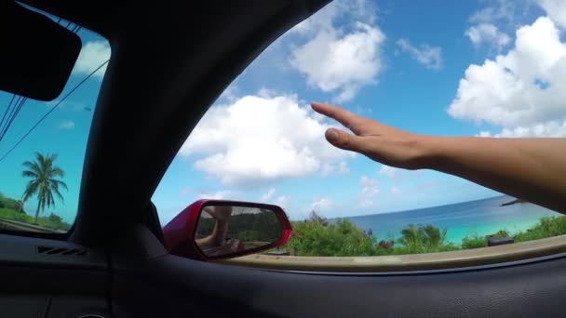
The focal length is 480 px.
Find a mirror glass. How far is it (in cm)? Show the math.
Location: (235, 229)
Endpoints: (195, 233), (281, 226)
Apparent size = √((281 − 195)² + (233 − 226)²) = 86 px
Actual size ≈ 16.2 cm
Distance from the camera = focal length × actual size / apparent size = 480 × 16.2 / 86 = 90.4 cm
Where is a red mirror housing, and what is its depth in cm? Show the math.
Location: (201, 218)
Endpoints: (163, 233), (289, 225)
Apparent size = √((289 − 163)² + (233 − 225)²) = 126 px
Actual size ≈ 22.7 cm
Distance from the camera = focal length × actual size / apparent size = 480 × 22.7 / 126 = 86.5 cm
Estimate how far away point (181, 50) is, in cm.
70.8
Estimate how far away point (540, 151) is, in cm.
45.9
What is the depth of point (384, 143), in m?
0.49
